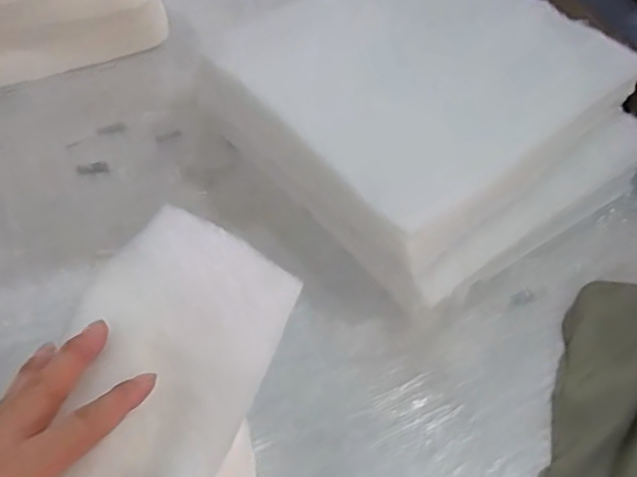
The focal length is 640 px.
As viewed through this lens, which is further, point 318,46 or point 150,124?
point 150,124

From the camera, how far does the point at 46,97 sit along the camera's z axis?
3.823 ft

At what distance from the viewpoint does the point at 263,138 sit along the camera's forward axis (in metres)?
1.031

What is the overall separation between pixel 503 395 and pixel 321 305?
269mm

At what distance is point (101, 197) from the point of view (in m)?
1.023

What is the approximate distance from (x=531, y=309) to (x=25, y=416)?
0.750m

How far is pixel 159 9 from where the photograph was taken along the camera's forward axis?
47.49 inches

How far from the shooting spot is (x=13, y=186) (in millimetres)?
1014

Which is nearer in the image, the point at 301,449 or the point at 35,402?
the point at 35,402

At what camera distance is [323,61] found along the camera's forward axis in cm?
102.6

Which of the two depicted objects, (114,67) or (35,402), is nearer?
(35,402)

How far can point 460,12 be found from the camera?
1074 mm

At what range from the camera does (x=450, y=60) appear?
102.2cm

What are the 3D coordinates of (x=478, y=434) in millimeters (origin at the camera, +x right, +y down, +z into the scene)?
(199, 246, 806)

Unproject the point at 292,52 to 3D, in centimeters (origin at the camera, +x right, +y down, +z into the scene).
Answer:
(-4.3, -30.1, 104.1)

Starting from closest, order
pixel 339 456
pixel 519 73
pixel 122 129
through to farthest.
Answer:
1. pixel 339 456
2. pixel 519 73
3. pixel 122 129

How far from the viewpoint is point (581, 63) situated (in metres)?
1.019

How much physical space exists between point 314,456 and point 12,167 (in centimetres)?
67.7

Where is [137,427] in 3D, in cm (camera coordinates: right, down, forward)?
(-11.5, 12.1, 40.6)

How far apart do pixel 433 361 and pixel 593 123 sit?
0.467 metres

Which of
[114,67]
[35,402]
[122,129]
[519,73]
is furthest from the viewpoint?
[114,67]

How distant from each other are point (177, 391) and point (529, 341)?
0.616 meters

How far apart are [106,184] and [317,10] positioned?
0.447 m
